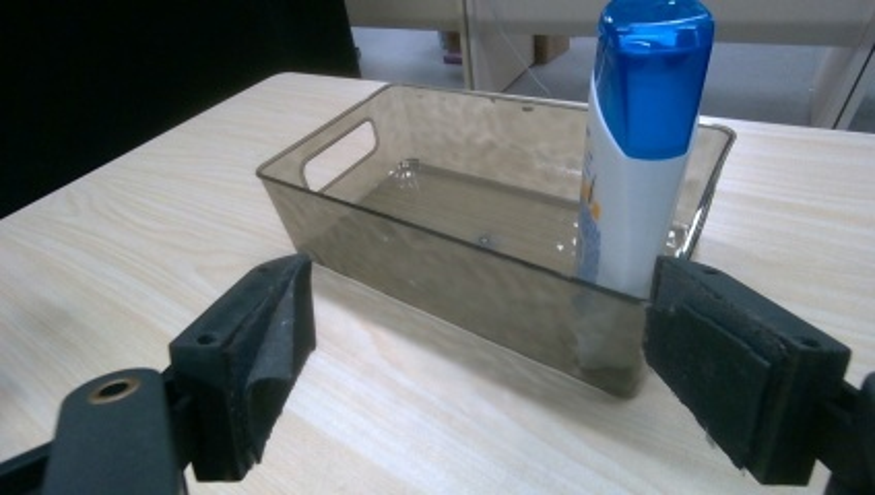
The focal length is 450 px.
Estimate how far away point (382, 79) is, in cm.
228.3
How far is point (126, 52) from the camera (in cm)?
100.6
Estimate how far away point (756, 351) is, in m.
0.07
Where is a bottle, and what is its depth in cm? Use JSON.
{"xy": [655, 31], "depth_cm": 13.4}
